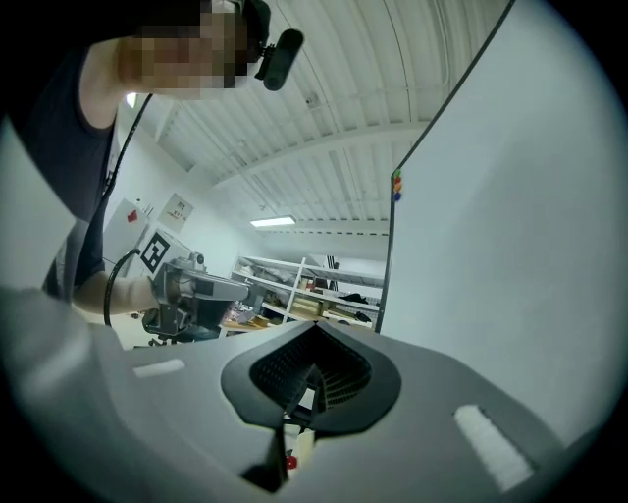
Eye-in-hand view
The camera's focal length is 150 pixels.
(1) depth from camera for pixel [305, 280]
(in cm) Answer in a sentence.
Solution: In this image, the depth of pixel [305, 280] is roughly 231.8 centimeters.
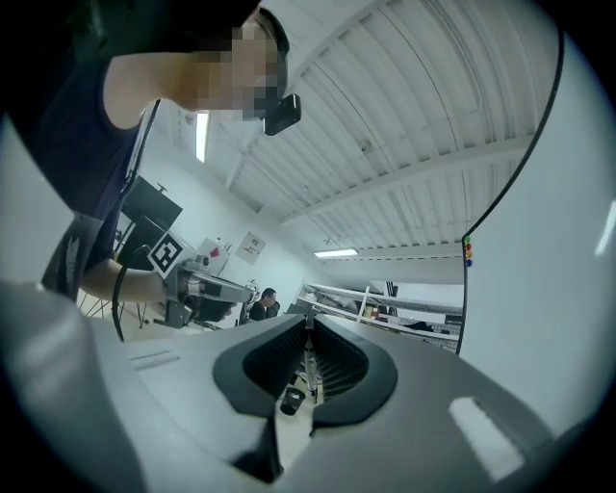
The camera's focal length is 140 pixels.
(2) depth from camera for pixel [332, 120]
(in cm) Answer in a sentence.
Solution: In this image, the depth of pixel [332, 120] is roughly 120.1 centimeters.
